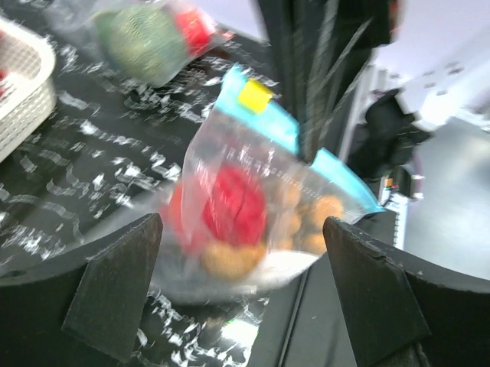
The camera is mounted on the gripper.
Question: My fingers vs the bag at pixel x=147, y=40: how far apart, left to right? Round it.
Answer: My estimate is 15 cm left.

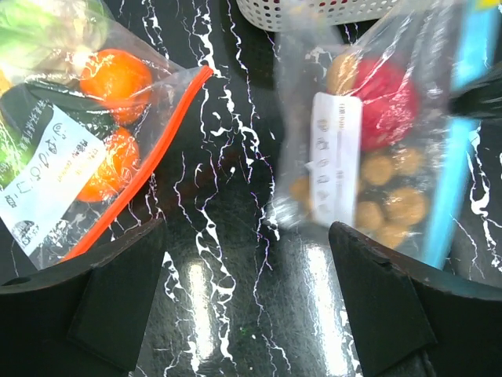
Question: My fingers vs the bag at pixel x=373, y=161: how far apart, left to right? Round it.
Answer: My estimate is 9 cm right.

